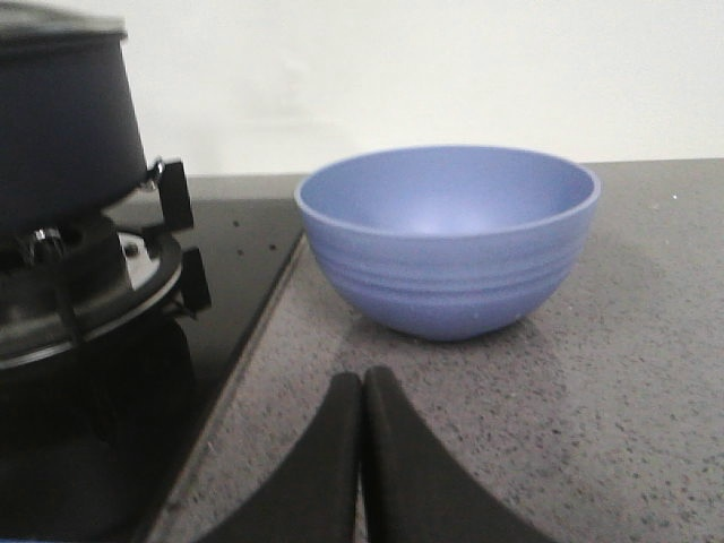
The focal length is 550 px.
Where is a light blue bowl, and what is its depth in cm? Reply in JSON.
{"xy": [447, 238], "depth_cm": 21.5}
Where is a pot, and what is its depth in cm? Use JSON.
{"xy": [61, 125], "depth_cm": 26.8}
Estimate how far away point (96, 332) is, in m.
0.293
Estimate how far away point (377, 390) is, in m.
0.100
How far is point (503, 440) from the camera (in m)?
0.217
